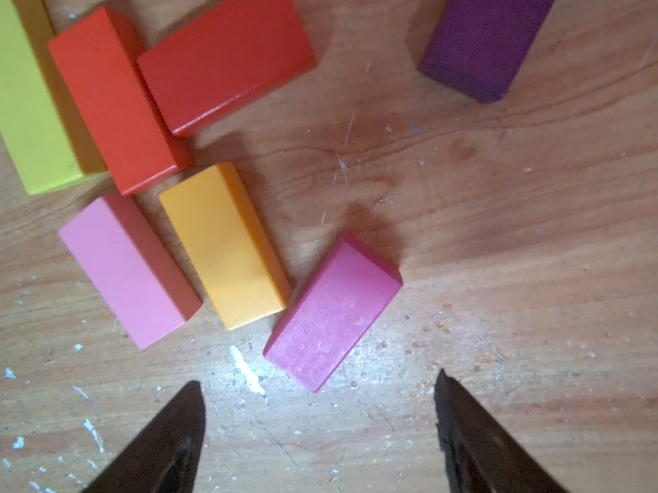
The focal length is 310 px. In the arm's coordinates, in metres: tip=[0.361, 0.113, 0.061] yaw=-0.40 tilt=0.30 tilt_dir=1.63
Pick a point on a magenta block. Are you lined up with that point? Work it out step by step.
Magenta block: at (356, 285)
Where the gripper would land: (334, 336)
Gap right in the picture ≈ 0.008 m
Gap up in the picture ≈ 0.022 m
Picture right, in the arm's axes = (cos(yaw), sin(yaw)) = (cos(-0.40), sin(-0.40)) = (0.921, -0.389)
Picture up, in the arm's axes = (-sin(yaw), cos(yaw)) = (0.389, 0.921)
Move = gap right · picture right + gap up · picture up = 0.008 · (0.921, -0.389) + 0.022 · (0.389, 0.921) = (0.016, 0.017) m
Target = tip + move = (0.361, 0.113) + (0.016, 0.017) = (0.377, 0.130) m
Distance to move = √(0.016² + 0.017²) = 0.023 m
Lined up (within 0.02 m)? 0.023 ≥ 0.02, so no
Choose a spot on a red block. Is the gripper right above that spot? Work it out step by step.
Red block: at (242, 50)
Where the gripper would land: (334, 336)
Gap right in the picture ≈ -0.033 m
Gap up in the picture ≈ 0.102 m
Picture right, in the arm's axes = (cos(yaw), sin(yaw)) = (cos(-0.40), sin(-0.40)) = (0.921, -0.389)
Picture up, in the arm's axes = (-sin(yaw), cos(yaw)) = (0.389, 0.921)
Move = gap right · picture right + gap up · picture up = -0.033 · (0.921, -0.389) + 0.102 · (0.389, 0.921) = (0.009, 0.107) m
Target = tip + move = (0.361, 0.113) + (0.009, 0.107) = (0.370, 0.220) m
Distance to move = √(0.009² + 0.107²) = 0.107 m
Lined up (within 0.02 m)? 0.107 ≥ 0.02, so no
